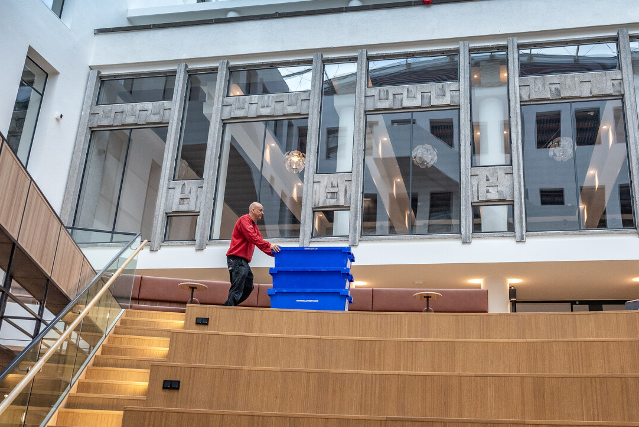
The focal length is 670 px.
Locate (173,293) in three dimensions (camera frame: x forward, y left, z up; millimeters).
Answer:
(10349, 2209, -1215)

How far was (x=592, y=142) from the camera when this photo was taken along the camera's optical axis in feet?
36.9

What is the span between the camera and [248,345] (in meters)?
5.92

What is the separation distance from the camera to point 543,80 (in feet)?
38.7

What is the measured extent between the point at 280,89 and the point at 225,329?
303 inches

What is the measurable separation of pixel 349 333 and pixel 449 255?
5052mm

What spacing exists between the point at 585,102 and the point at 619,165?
134 cm

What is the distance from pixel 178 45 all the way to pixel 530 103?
7049mm

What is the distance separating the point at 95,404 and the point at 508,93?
8915mm

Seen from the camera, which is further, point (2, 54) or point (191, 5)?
point (191, 5)

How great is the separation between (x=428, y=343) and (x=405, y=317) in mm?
644

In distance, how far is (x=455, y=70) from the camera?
1241 cm

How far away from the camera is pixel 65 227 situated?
8163 millimetres

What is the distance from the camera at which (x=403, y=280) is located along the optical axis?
11811mm

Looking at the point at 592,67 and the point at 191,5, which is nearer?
the point at 592,67

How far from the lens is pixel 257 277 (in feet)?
39.0

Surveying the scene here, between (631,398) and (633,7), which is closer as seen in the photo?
(631,398)

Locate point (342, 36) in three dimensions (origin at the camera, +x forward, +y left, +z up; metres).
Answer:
(12.97, -0.46, 3.42)

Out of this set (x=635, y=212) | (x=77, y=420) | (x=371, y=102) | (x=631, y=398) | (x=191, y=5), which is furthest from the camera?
(x=191, y=5)

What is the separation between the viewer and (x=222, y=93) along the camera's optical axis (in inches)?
524

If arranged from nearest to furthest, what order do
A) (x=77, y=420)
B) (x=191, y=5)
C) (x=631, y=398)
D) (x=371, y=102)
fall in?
(x=631, y=398) → (x=77, y=420) → (x=371, y=102) → (x=191, y=5)

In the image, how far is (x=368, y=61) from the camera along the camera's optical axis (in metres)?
12.9

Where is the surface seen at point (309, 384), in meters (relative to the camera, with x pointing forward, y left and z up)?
(5.35, 0.08, -1.38)
